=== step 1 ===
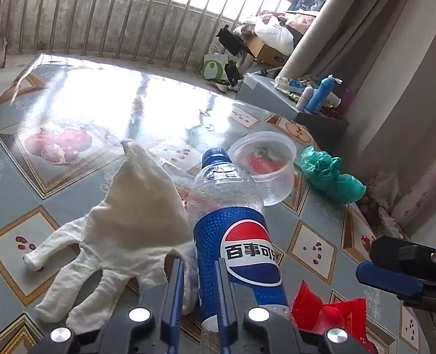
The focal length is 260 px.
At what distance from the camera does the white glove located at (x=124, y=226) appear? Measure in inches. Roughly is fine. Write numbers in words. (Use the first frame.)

Eight inches

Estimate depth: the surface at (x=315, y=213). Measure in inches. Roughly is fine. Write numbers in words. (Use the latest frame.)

Fourteen inches

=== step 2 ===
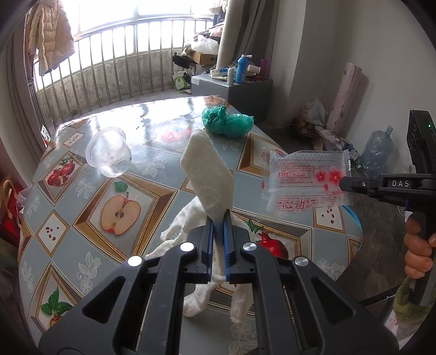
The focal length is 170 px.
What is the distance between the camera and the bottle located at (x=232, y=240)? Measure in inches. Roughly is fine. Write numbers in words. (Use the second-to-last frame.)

Seven inches

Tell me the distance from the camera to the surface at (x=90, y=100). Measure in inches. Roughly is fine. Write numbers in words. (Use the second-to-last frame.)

Fourteen inches

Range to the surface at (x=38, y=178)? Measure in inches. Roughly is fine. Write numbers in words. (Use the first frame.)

Eight inches

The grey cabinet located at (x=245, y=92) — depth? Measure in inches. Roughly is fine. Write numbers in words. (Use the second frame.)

Forty inches

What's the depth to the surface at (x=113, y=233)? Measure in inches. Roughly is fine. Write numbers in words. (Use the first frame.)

Eight inches

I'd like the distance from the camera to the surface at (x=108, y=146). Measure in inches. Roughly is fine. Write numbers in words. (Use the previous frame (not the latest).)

Eleven inches

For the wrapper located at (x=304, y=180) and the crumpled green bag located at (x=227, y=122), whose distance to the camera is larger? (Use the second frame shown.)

The crumpled green bag

